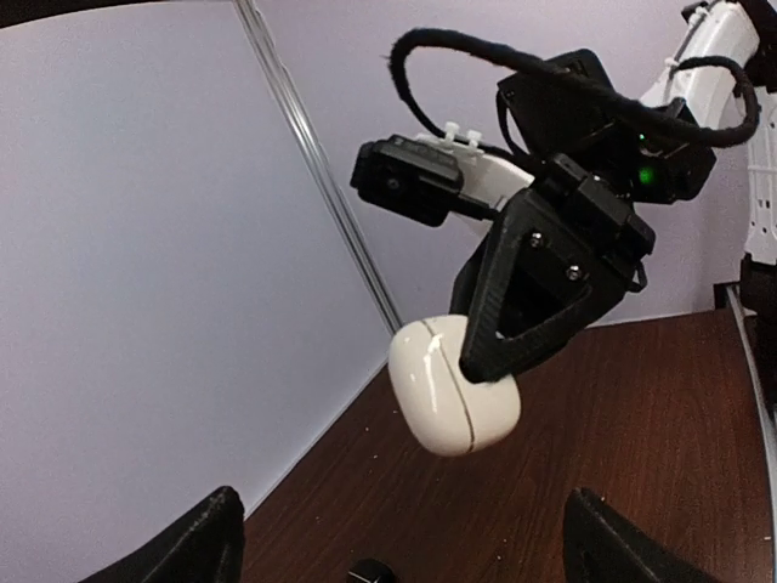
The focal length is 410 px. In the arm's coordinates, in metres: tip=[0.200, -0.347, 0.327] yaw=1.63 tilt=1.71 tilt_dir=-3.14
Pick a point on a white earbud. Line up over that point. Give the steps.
White earbud: at (454, 415)
Where the gripper would land: below the picture
Error right in the picture ≈ 0.018 m
Error up in the picture ≈ 0.043 m
Picture right, in the arm's axes = (cos(yaw), sin(yaw)) = (cos(1.63), sin(1.63)) = (-0.059, 0.998)
Picture up, in the arm's axes = (-sin(yaw), cos(yaw)) = (-0.998, -0.059)
Move = error right × picture right + error up × picture up = 0.018 × (-0.059, 0.998) + 0.043 × (-0.998, -0.059) = (-0.044, 0.015) m
New position = tip + move = (0.200, -0.347) + (-0.044, 0.015) = (0.156, -0.332) m
Distance to move = √((-0.044)² + 0.015²) = 0.046 m
Lined up before moving (within 0.02 m)? 0.046 ≥ 0.02, so no
